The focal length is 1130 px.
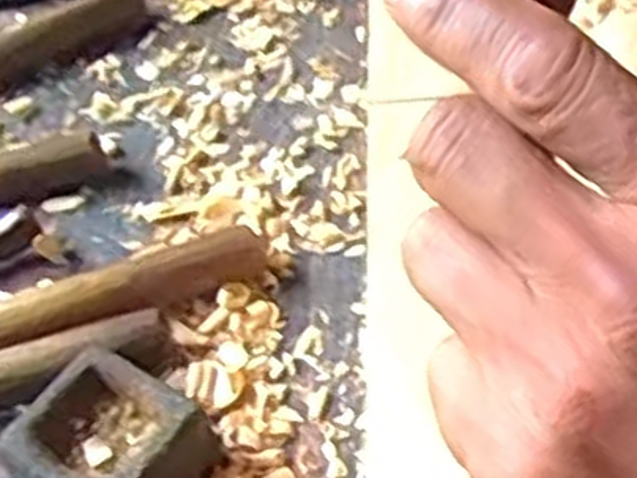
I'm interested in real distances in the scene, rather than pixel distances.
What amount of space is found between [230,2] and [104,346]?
0.680 feet

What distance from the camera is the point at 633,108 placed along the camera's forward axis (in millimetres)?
204

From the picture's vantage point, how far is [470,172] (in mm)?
216

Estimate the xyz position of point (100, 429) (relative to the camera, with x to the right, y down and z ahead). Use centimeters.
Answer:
(-6.5, 5.8, 34.9)

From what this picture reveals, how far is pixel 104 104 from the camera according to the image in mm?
480

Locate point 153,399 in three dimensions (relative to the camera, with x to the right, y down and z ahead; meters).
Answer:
(-0.048, 0.049, 0.344)

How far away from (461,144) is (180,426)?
151 millimetres

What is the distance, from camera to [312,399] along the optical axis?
366 mm

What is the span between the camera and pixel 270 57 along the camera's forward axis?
1.600 ft

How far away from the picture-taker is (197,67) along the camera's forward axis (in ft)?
1.608

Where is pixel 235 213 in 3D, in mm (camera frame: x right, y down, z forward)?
(-29, -9, 428)

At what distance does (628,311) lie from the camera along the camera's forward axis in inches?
7.62

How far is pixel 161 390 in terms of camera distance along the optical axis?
0.342 metres

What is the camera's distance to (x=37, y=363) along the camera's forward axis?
1.217 ft
